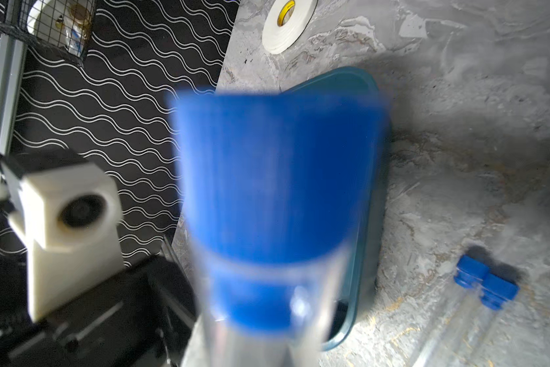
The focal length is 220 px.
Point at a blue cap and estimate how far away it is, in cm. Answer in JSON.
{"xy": [500, 290], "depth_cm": 14.5}
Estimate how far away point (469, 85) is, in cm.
18.5
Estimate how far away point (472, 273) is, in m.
0.156
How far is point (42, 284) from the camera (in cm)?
10.4
